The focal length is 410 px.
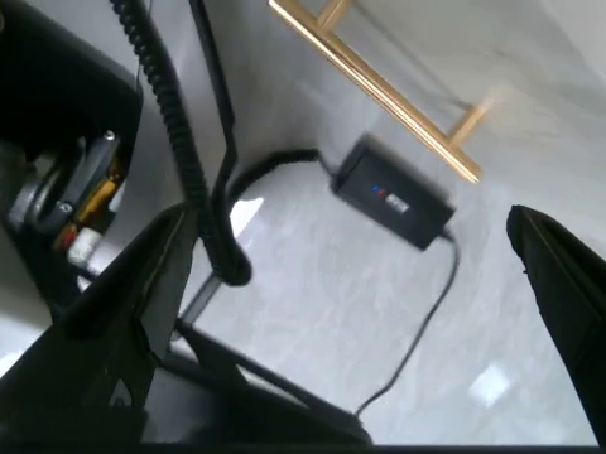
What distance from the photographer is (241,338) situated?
832 millimetres

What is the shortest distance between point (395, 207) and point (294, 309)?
275 millimetres

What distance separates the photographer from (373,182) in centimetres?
66.3

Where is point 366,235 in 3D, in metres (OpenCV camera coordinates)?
(0.113, 0.015, 0.720)

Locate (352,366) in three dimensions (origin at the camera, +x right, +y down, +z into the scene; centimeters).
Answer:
(10.4, 29.0, 85.0)

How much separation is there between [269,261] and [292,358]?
0.241m

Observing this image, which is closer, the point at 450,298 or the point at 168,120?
the point at 168,120

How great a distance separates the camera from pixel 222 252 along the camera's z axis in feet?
1.532

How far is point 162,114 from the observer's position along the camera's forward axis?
384 millimetres

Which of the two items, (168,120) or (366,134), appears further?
(366,134)

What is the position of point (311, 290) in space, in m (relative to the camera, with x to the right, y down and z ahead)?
(0.016, 0.119, 0.766)

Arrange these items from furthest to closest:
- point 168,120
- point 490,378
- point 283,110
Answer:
point 490,378, point 283,110, point 168,120

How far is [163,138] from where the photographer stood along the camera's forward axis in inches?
15.93

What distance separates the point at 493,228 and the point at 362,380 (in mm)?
419

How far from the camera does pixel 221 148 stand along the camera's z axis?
41.6 cm

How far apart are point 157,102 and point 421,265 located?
53.6cm

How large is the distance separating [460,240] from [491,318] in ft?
0.655

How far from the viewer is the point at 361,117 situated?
25.04 inches

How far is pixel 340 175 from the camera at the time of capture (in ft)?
2.180

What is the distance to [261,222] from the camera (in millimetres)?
699

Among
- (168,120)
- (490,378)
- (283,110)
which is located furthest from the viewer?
(490,378)

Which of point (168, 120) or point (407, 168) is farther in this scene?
point (407, 168)

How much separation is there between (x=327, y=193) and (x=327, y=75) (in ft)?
0.613
